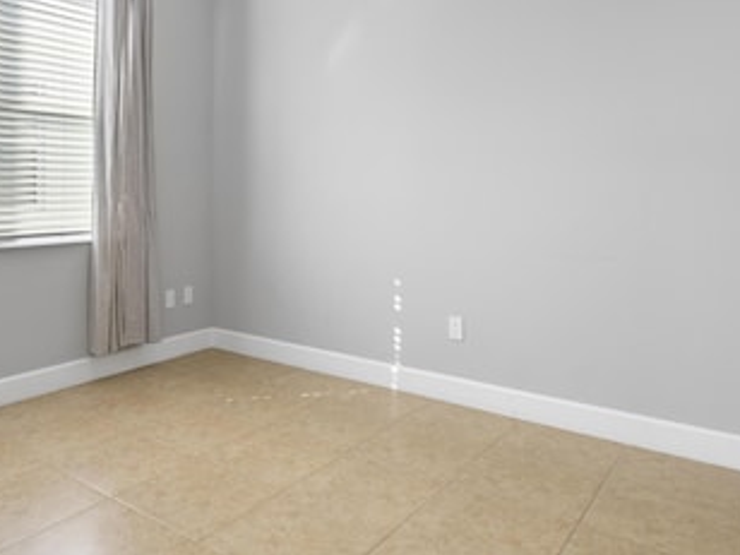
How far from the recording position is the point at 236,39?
401 centimetres

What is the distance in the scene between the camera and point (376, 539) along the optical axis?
2.18 meters

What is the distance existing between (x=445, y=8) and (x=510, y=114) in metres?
0.66

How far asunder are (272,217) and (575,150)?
1813mm

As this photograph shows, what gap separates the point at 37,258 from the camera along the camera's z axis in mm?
3179

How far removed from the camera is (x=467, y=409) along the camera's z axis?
3.44 meters

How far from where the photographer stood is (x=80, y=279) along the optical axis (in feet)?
11.2

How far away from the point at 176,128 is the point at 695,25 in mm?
2792

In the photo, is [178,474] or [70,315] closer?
[178,474]

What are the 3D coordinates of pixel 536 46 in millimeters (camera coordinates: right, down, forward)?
(760, -1097, 3094)

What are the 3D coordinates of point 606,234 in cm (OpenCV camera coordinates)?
(100, -22, 307)

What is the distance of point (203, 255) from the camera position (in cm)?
424

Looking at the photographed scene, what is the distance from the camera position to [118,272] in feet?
11.6

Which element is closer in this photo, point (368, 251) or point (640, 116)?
point (640, 116)

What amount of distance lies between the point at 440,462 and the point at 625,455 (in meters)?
0.77

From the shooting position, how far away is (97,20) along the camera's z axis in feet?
10.7

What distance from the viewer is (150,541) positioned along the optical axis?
203 centimetres

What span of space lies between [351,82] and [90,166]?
5.17 ft

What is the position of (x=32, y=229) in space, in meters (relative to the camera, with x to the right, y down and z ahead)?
(-1.78, -0.25, 3.14)

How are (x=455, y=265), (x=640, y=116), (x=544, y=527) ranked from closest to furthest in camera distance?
(x=544, y=527)
(x=640, y=116)
(x=455, y=265)

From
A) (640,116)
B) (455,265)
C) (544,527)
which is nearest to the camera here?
(544,527)

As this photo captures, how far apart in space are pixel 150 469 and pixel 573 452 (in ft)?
5.66
